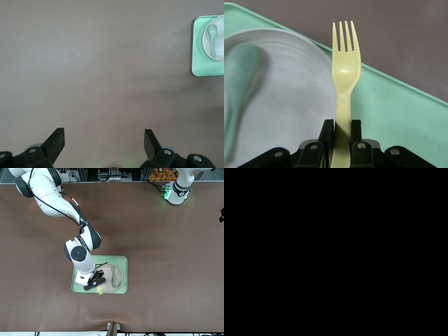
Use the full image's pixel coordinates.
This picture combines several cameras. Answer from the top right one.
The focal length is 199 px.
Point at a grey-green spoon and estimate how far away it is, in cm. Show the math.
Position in the image: (237, 88)
Edges: (228, 157), (244, 43)
Size in the image = sqrt((244 - 228)^2 + (157 - 43)^2) = 115 px
True size ≈ 13.8 cm
Depth = focal length * true size / size in the image = 199 * 13.8 / 115 = 23.9 cm
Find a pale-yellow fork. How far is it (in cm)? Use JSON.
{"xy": [343, 70], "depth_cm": 17.1}
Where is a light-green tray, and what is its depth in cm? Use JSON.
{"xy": [415, 124], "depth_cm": 24.4}
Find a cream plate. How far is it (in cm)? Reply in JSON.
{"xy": [285, 103], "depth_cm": 24.3}
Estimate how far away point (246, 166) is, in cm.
9.9
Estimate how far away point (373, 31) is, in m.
0.255
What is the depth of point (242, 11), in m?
0.254
